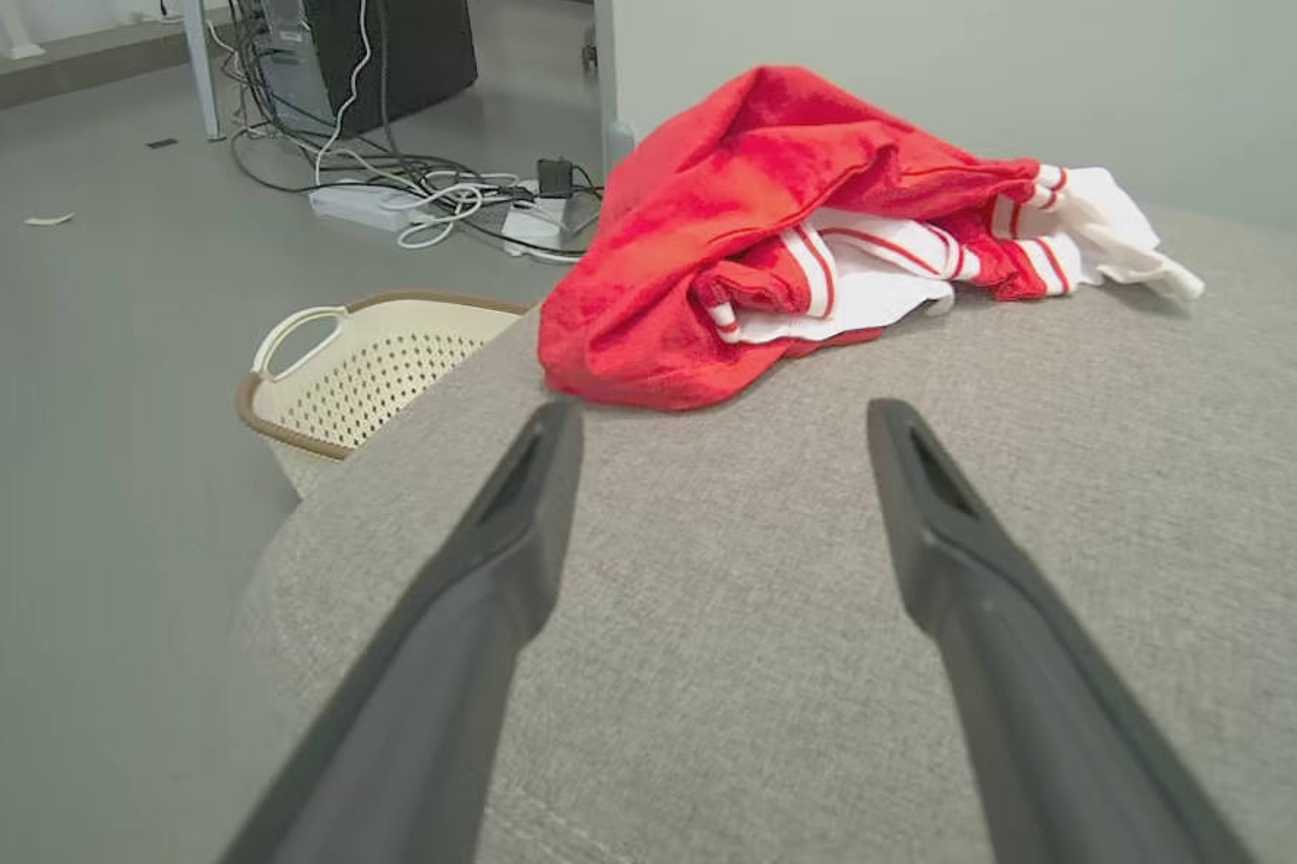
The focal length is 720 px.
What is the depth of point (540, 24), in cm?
220.4
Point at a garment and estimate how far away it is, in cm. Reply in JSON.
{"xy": [803, 222], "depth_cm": 30.1}
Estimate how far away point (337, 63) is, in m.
1.260
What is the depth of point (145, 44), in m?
1.598
